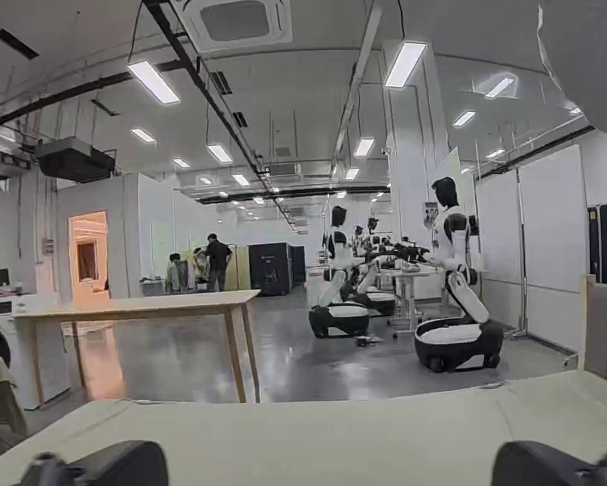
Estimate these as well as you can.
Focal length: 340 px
point [345, 409] depth estimate (centimetres): 101.3
foreground pick, point [579, 47] vs point [358, 453]: point [358, 453]
range offset point [73, 238] behind point [232, 418] (centimetres): 579.5
point [427, 335] camera depth (centimetres): 252.9
point [535, 387] camera distance (centimetres): 94.1
